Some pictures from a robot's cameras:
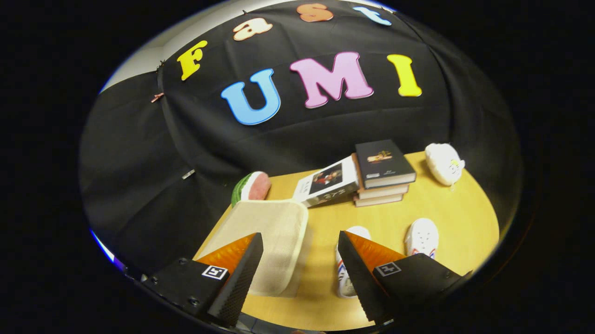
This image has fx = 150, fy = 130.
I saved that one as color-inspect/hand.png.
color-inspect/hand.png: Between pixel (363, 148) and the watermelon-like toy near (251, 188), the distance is 51 cm.
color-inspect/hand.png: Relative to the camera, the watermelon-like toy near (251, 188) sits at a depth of 60 cm.
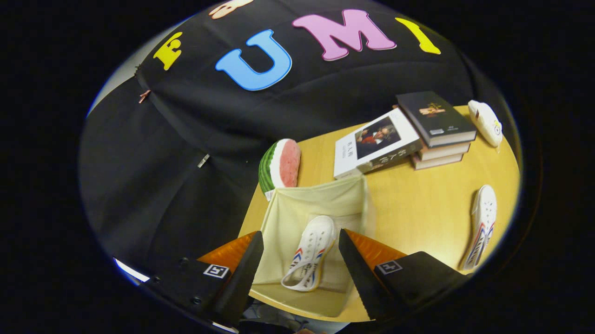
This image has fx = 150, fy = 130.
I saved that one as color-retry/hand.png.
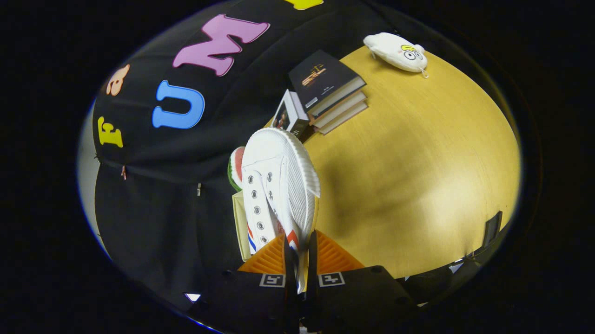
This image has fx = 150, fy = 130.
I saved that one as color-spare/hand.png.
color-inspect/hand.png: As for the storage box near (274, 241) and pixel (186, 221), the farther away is pixel (186, 221).
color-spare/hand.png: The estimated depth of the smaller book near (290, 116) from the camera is 41 cm.
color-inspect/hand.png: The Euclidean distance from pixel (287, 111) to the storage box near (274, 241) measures 69 cm.
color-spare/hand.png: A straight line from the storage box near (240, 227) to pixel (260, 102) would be 66 cm long.
